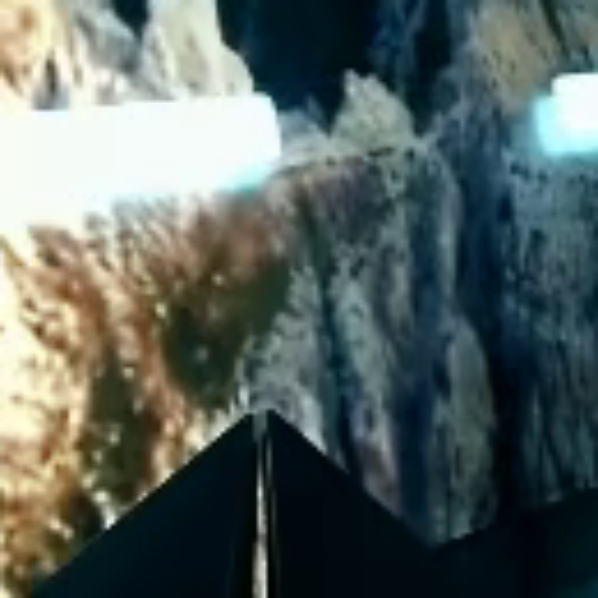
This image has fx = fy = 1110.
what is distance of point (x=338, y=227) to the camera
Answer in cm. Approximately 46.6cm
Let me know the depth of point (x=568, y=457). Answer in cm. Approximately 53.2cm
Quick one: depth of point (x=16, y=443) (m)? Approximately 0.386m
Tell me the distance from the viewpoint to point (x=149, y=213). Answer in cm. Approximately 42.1cm
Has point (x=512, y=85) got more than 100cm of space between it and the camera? No
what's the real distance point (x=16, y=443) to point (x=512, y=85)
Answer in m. Approximately 0.287m
